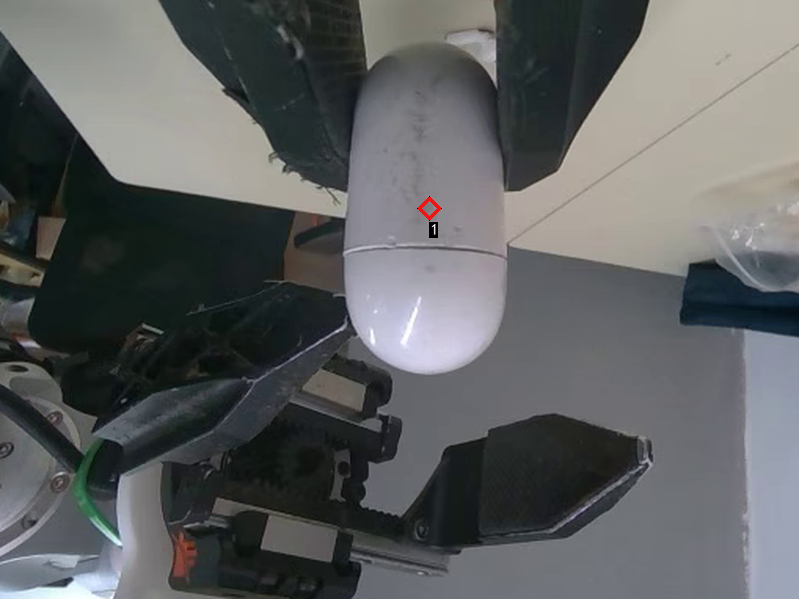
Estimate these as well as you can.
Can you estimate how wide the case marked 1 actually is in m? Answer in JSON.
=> {"answer_m": 0.021}
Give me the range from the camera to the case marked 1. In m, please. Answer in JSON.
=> {"answer_m": 0.075}
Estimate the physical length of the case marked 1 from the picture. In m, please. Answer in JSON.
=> {"answer_m": 0.043}
